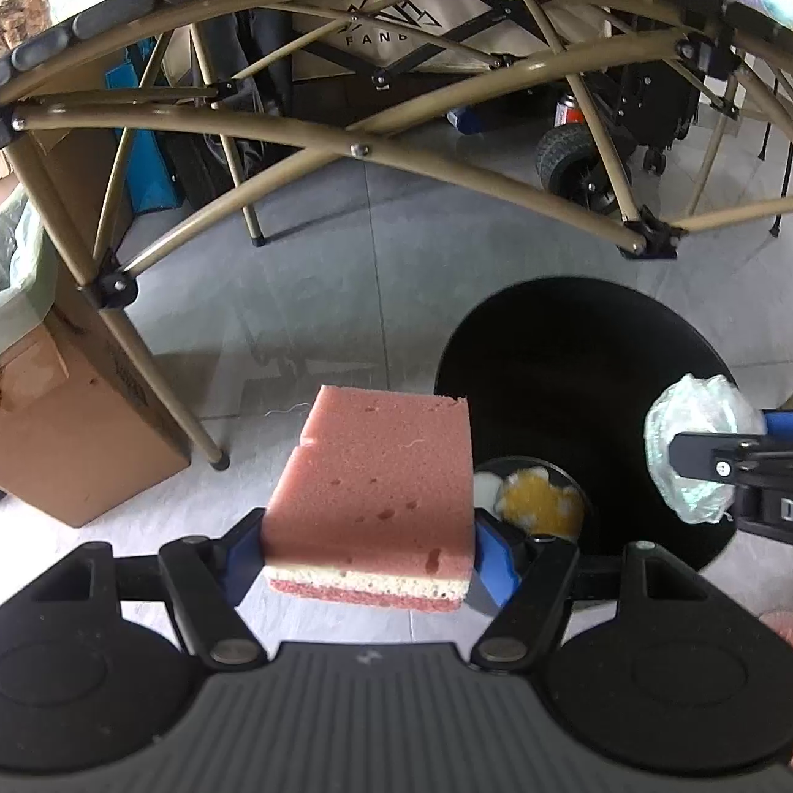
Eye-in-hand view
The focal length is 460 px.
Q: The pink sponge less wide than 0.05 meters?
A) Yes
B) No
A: B)
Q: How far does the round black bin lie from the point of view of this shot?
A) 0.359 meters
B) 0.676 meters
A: A)
